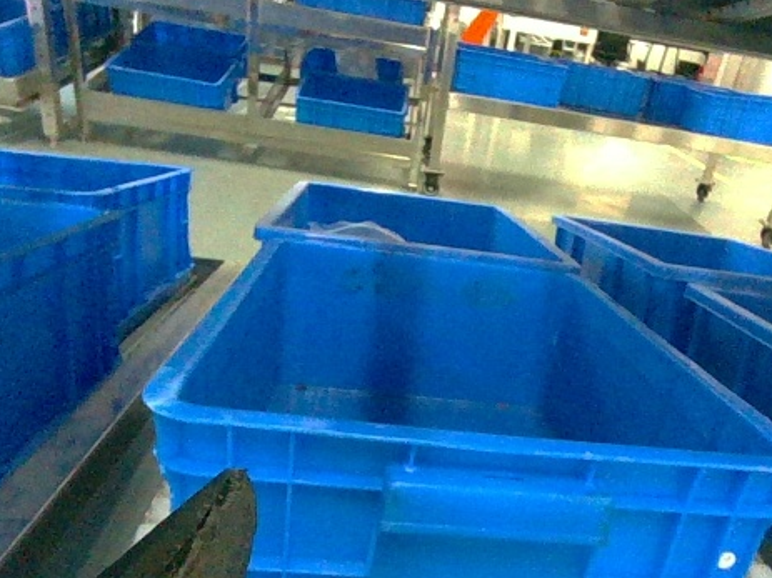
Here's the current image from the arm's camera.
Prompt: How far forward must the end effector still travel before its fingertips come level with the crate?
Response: ~6.3 in.

